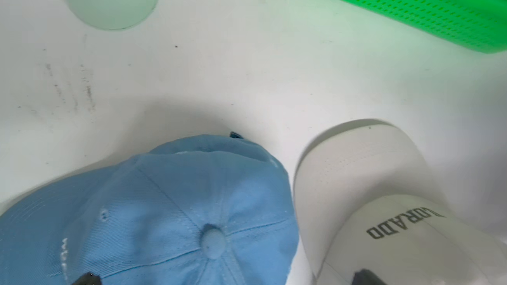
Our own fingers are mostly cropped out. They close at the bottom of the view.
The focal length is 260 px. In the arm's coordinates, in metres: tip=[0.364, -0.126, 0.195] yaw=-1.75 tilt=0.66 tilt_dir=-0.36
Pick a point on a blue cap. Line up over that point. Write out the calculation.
Blue cap: pixel (177, 222)
Where the gripper would land: (213, 243)
Gap right in the image ≈ -0.023 m
Gap up in the image ≈ 0.012 m
Image right, in the arm's axes = (cos(yaw), sin(yaw)) = (cos(-1.75), sin(-1.75)) = (-0.178, -0.984)
Image up, in the arm's axes = (-sin(yaw), cos(yaw)) = (0.984, -0.178)
Move = gap right * image right + gap up * image up = -0.023 * (-0.178, -0.984) + 0.012 * (0.984, -0.178) = (0.016, 0.020) m
Goal = tip + move = (0.364, -0.126) + (0.016, 0.020) = (0.380, -0.106) m
Length of the move = sqrt(0.016^2 + 0.020^2) = 0.026 m
Lined up to begin with (within 0.02 m)? 0.026 >= 0.02, so no
